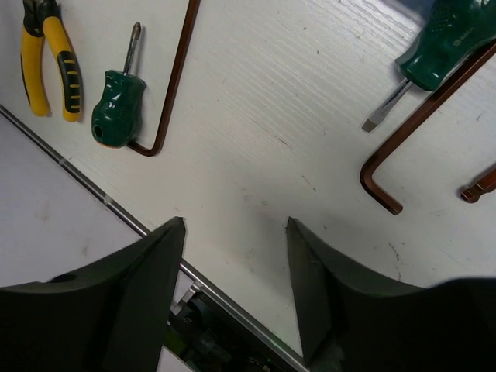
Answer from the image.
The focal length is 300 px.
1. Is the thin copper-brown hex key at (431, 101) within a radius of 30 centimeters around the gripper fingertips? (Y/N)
Y
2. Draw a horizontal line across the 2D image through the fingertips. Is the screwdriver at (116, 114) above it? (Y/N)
Y
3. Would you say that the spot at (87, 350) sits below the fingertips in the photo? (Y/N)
Y
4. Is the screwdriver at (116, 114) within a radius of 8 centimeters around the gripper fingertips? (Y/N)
N
